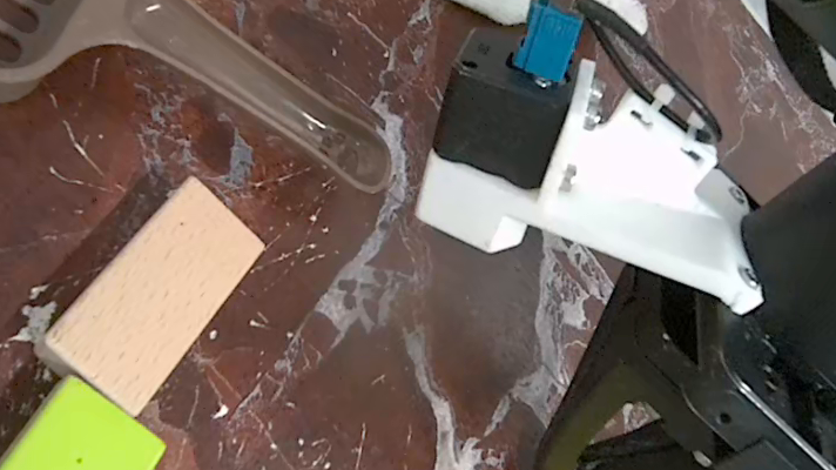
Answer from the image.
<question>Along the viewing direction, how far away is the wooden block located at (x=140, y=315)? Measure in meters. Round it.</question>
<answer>Somewhere near 0.21 m.</answer>
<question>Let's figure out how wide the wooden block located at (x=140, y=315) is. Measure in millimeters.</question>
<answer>About 29 mm, judging by the image.</answer>
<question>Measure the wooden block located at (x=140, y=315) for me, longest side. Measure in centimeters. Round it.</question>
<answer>Looks like 6 cm.</answer>
